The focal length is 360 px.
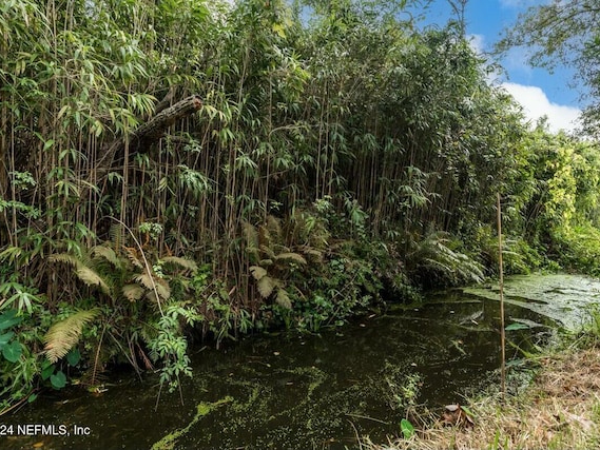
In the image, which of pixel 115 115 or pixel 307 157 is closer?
pixel 115 115

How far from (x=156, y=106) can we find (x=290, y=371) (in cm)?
211

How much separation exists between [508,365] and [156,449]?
80.5 inches

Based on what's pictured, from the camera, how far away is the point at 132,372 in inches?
91.9

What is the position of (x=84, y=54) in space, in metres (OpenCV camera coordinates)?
(-1.12, -0.89, 1.89)

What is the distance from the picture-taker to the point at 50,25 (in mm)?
1949

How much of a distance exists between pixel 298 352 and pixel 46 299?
1.69 m

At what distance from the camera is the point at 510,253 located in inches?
218

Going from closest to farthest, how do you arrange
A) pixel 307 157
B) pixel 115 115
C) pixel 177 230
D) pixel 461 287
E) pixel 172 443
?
1. pixel 172 443
2. pixel 115 115
3. pixel 177 230
4. pixel 307 157
5. pixel 461 287

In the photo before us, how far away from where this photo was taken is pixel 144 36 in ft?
7.56

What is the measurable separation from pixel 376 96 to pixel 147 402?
3.28 metres

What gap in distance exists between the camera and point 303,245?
3.34m

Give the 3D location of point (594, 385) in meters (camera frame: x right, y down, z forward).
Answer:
(1.39, 0.76, 1.63)

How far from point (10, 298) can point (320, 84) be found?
2875 millimetres

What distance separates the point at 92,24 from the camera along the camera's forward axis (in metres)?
2.14

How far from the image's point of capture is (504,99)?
544 cm

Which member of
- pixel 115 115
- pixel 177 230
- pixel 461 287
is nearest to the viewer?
pixel 115 115

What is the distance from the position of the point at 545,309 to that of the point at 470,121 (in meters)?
2.54

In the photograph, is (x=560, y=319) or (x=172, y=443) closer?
(x=172, y=443)

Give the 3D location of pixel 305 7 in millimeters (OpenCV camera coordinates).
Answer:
(56, -2208, 3611)

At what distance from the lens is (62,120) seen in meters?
2.02

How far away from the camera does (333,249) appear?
3.65 m
